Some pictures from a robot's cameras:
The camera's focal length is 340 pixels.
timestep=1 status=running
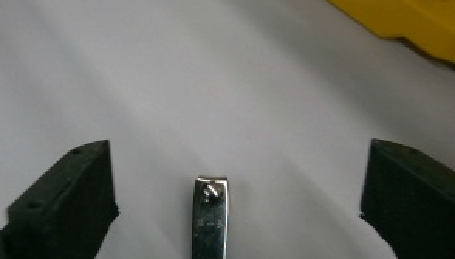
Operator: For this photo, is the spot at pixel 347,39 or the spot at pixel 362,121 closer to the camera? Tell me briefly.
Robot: Should be the spot at pixel 362,121.
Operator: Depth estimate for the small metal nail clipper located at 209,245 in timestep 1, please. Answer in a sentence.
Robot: I'd say 10.5cm.
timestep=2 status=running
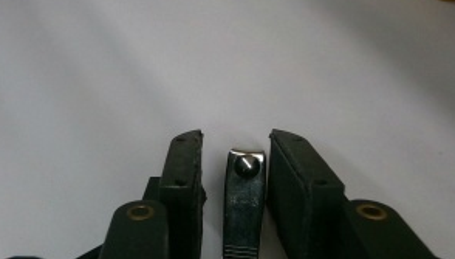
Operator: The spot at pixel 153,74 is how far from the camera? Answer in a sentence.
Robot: The spot at pixel 153,74 sits about 12.9cm away.
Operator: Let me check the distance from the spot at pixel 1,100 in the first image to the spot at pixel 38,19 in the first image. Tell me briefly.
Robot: Just about 4.9cm.
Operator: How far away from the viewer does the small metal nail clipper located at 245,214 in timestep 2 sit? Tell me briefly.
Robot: Around 8.5cm.
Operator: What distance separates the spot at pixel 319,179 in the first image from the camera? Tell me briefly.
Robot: 12.7cm.
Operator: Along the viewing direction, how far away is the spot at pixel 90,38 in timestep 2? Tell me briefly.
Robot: Estimated at 13.8cm.
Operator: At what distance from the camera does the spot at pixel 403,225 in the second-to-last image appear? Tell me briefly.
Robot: Close to 8.0cm.
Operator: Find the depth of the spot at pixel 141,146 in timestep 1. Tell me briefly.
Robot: About 13.1cm.
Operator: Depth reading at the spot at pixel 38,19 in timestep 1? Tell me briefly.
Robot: 16.4cm, roughly.
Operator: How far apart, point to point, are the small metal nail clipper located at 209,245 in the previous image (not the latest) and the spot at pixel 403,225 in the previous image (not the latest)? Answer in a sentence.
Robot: My estimate is 5.5cm.
